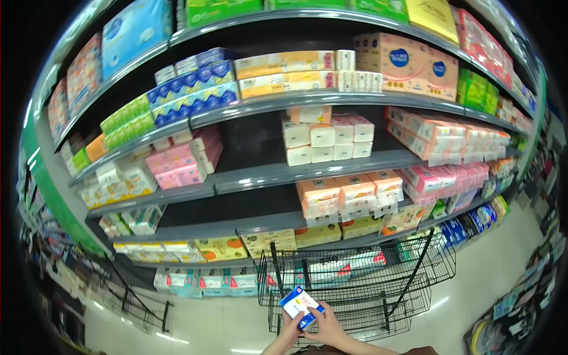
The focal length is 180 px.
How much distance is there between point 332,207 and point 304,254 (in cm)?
80.8

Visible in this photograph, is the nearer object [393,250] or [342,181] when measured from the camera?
[342,181]

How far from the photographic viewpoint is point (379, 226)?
1.14 metres

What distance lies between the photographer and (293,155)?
2.315ft

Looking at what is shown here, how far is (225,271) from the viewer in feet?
4.83

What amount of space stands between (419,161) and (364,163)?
1.418 ft

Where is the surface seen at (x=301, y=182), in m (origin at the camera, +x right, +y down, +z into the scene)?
(0.040, -0.036, 0.830)

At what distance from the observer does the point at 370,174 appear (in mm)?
836

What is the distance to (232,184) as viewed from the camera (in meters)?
0.68

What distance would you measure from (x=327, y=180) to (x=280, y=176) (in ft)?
0.76

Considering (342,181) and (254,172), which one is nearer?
(254,172)

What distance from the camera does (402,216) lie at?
1.09 m

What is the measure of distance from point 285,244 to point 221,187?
1.758 ft

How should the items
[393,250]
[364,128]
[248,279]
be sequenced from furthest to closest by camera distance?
[393,250]
[248,279]
[364,128]

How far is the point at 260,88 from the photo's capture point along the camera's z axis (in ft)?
1.68

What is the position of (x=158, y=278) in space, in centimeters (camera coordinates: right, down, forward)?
(-139.7, 90.9, 133.9)

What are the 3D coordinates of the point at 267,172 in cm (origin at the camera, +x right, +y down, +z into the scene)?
(-10.2, -7.2, 71.4)

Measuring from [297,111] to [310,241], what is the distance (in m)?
0.79

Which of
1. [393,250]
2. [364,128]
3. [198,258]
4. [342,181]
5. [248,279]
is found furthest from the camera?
[393,250]

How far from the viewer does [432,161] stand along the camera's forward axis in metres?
0.65

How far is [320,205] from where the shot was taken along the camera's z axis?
78.9 cm

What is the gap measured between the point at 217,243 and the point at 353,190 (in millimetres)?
833
